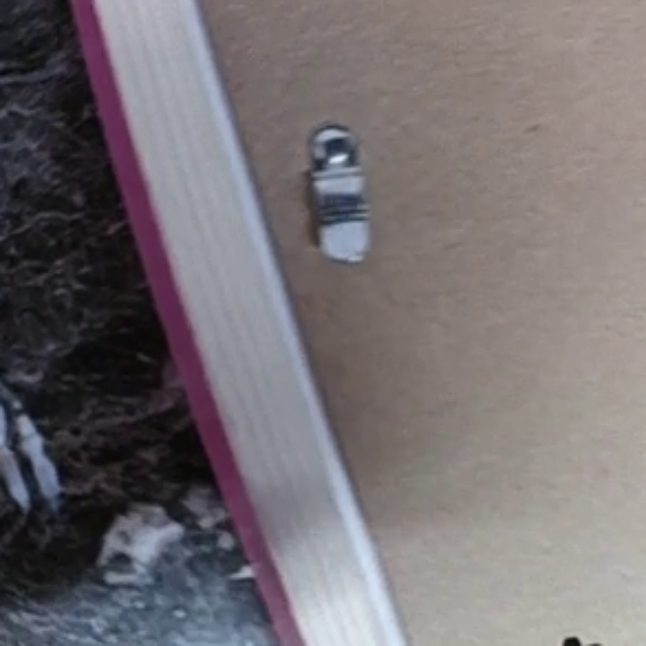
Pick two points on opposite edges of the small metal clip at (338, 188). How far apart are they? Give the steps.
Physical size ≈ 2.4 cm
Opposite edges: (331, 125), (346, 261)
Size in pixels = sqrt((346 - 331)^2 + (261 - 125)^2) = 137 px
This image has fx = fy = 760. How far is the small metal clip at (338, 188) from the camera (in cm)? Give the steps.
Depth = focal length * physical size / size in pixels = 760 * 2.4 / 137 = 13.3 cm
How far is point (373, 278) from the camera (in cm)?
13.3
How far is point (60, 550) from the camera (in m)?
0.121
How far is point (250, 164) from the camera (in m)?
0.129
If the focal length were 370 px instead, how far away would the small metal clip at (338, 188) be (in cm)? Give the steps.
Depth = focal length * physical size / size in pixels = 370 * 2.4 / 137 = 6.5 cm
